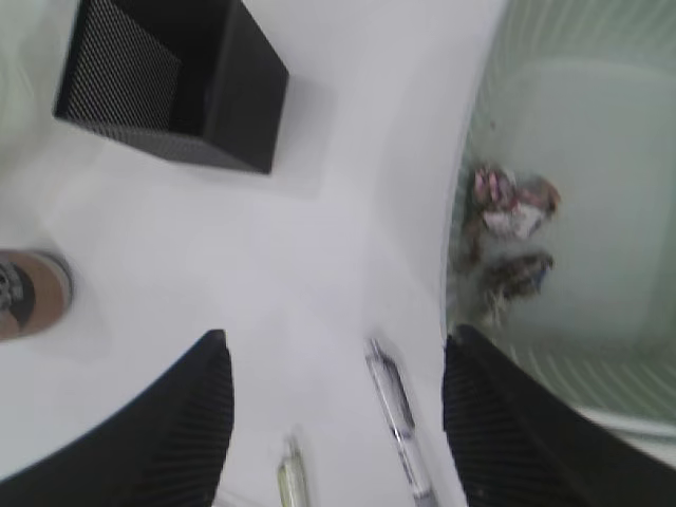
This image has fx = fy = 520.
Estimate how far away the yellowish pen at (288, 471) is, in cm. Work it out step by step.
True size: about 1.6 cm
Opposite edges: (277, 473), (304, 470)
Size in the image = sqrt((304 - 277)^2 + (473 - 470)^2) = 27 px
Distance = focal length * true size / size in the image = 520 * 1.6 / 27 = 30.8 cm
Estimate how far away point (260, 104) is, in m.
0.278
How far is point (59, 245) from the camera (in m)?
0.342
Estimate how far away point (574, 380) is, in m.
0.255
